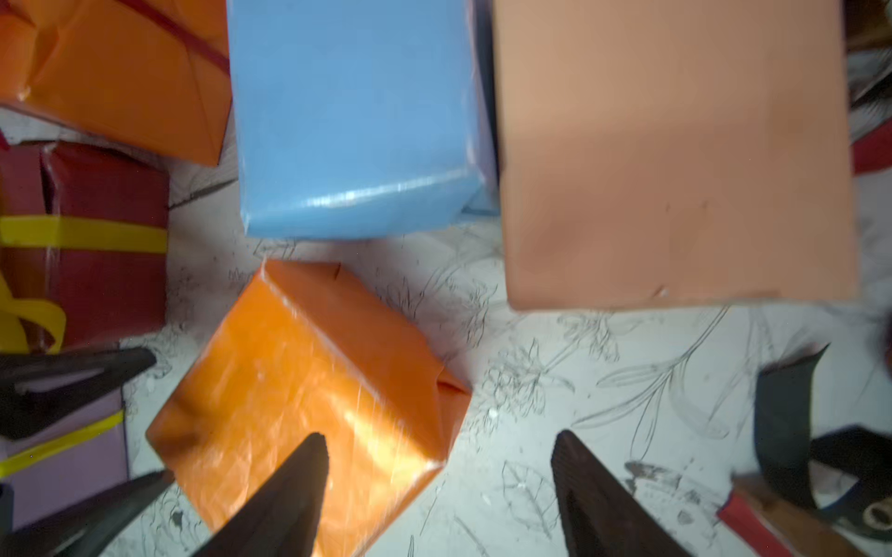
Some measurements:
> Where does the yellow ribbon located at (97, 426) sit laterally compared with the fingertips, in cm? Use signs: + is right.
-30.2
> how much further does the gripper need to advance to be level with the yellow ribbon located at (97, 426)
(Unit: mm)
125
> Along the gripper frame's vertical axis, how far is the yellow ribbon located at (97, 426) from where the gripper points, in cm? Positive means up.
-14.8
